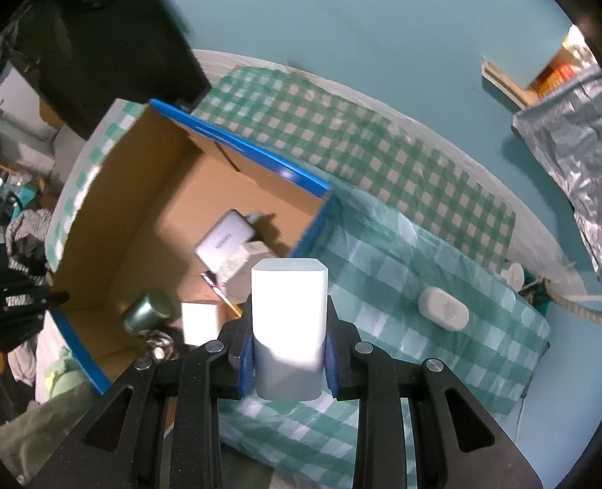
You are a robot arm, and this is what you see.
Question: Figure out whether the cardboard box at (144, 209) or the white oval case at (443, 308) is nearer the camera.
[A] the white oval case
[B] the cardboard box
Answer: A

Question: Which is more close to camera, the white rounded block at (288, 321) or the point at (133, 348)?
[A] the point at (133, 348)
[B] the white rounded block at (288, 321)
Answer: B

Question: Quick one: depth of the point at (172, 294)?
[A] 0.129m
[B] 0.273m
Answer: B

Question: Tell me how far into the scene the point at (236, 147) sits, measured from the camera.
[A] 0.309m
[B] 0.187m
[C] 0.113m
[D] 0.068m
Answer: B

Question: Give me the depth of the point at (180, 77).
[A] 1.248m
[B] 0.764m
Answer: B

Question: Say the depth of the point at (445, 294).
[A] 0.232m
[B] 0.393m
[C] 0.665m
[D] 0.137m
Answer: A

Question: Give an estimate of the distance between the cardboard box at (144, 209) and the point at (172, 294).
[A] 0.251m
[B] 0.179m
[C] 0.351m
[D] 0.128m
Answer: D

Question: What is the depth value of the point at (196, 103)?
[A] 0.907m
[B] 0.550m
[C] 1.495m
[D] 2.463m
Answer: A

